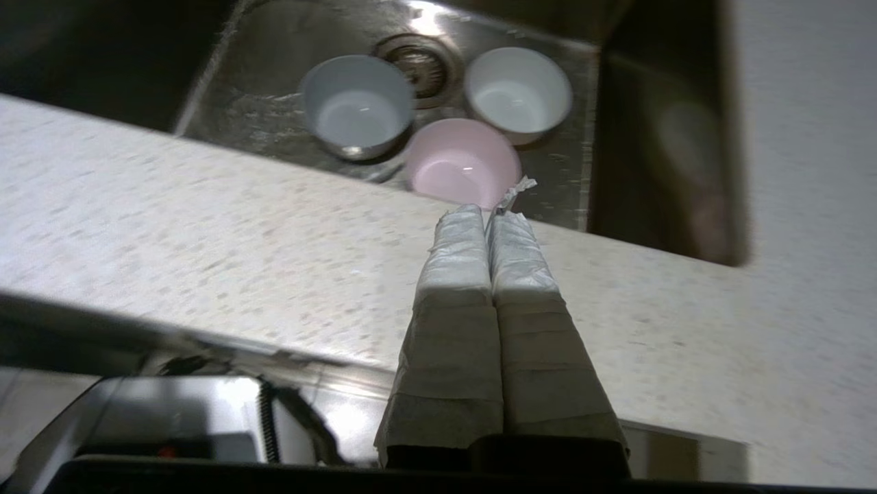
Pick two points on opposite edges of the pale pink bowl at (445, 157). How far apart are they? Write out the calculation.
Physical span ≈ 13.5 cm
Opposite edges: (405, 149), (521, 172)
Span in pixels = sqrt((521 - 405)^2 + (172 - 149)^2) = 118 px
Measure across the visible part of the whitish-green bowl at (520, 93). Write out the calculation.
Physical span ≈ 13.6 cm
Opposite edges: (474, 60), (560, 122)
Span in pixels = sqrt((560 - 474)^2 + (122 - 60)^2) = 106 px
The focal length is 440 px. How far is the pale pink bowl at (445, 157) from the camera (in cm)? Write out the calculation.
Depth = focal length * physical span / span in pixels = 440 * 13.5 / 118 = 50.3 cm
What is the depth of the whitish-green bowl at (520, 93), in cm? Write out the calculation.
Depth = focal length * physical span / span in pixels = 440 * 13.6 / 106 = 56.5 cm
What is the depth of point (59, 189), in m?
0.22
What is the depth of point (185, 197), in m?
0.23
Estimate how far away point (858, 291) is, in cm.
25.9
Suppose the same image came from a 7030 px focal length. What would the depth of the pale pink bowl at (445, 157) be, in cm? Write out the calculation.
Depth = focal length * physical span / span in pixels = 7030 * 13.5 / 118 = 804.3 cm
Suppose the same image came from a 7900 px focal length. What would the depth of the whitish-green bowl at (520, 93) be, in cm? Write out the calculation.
Depth = focal length * physical span / span in pixels = 7900 * 13.6 / 106 = 1013.6 cm
